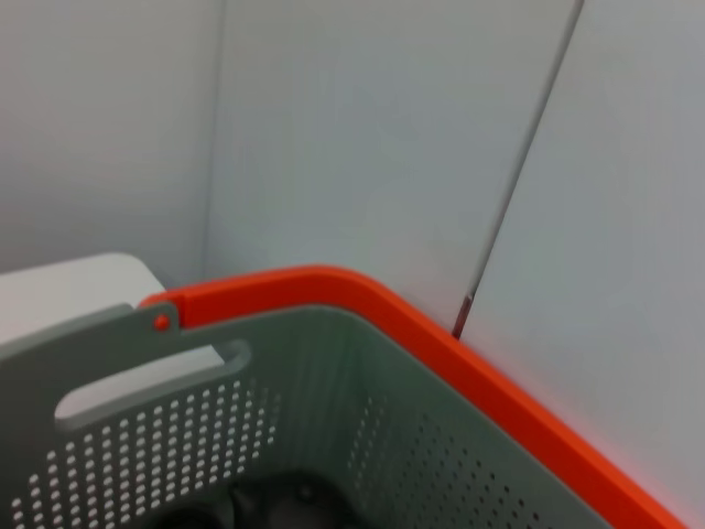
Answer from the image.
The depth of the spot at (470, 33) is 38.0 cm.
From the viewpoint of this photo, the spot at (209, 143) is 75.5 cm away.
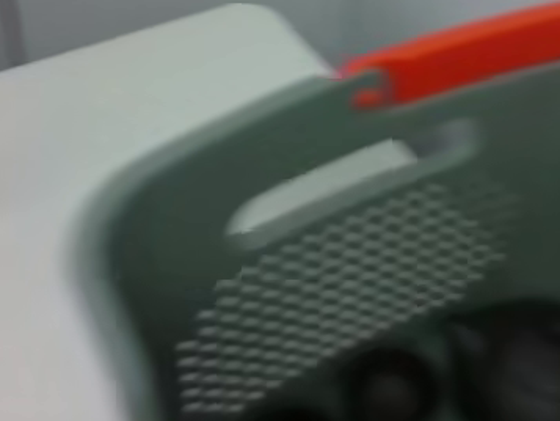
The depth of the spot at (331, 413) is 45.5 cm.
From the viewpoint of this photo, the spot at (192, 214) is 33.6 cm away.
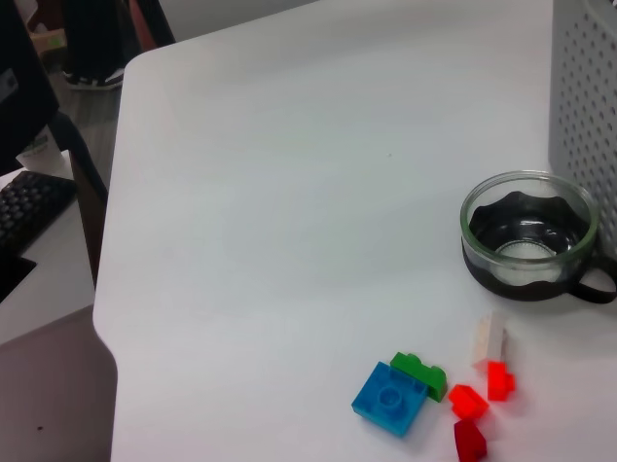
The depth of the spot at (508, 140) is 46.2 cm.
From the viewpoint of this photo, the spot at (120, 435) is 36.9 cm away.
